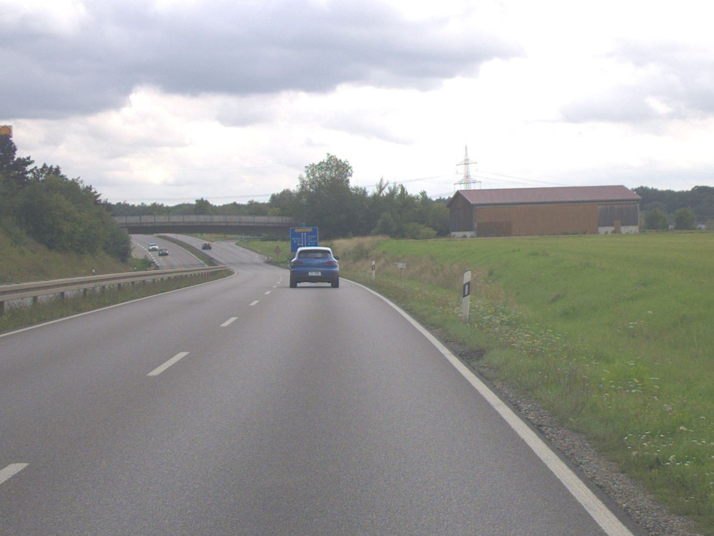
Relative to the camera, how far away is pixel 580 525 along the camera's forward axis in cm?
911

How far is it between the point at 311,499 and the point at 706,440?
3717 mm

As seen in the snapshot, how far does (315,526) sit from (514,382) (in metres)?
9.75

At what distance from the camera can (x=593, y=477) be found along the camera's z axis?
10.9 meters

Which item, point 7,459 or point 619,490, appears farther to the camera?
point 7,459

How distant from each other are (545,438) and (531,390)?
4.45 metres

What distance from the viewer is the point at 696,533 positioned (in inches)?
359

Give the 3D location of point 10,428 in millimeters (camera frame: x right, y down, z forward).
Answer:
(-2841, 1307, 13893)

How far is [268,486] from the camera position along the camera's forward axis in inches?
418

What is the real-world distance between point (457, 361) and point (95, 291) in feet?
79.0

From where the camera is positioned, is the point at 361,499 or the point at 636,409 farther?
the point at 636,409

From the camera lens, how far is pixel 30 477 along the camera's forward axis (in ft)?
36.0

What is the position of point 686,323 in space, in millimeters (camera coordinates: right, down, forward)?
(5438, 903, 27837)

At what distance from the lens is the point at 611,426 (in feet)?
44.8

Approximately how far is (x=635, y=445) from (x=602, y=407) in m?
2.52

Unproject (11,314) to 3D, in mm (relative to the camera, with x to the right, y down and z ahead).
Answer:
(-6545, 877, 32096)

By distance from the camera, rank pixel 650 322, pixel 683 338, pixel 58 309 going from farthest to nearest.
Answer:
1. pixel 58 309
2. pixel 650 322
3. pixel 683 338

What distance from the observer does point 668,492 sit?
10447mm

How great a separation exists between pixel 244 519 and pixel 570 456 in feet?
10.9

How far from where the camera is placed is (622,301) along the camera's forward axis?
3581 cm

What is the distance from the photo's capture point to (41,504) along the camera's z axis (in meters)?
9.89

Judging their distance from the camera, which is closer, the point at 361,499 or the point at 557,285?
the point at 361,499

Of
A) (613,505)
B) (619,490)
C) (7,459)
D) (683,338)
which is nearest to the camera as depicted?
(613,505)
